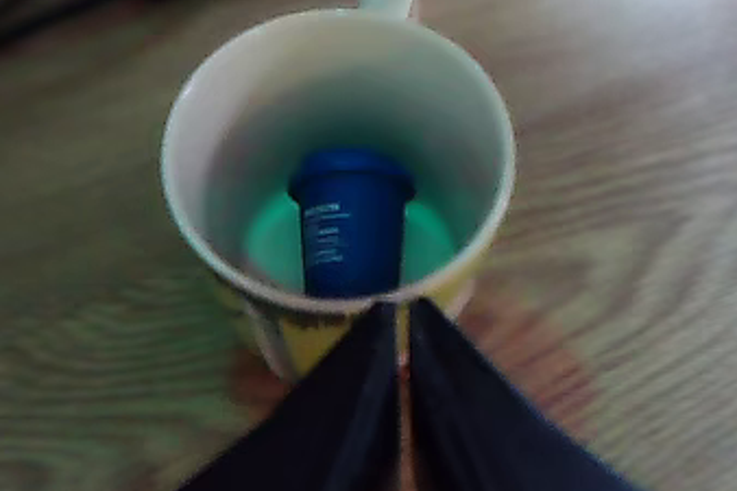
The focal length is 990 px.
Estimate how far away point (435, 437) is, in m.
0.100
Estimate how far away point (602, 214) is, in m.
0.303
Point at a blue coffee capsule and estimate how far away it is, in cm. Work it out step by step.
Position in the image: (349, 193)
Endpoints: (301, 223), (402, 223)
Span in pixels = 402 - 301 = 101 px
Actual span ≈ 2.7 cm
Distance from the camera = focal length * actual span / span in pixels = 990 * 2.7 / 101 = 26.5 cm
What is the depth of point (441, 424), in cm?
9.6
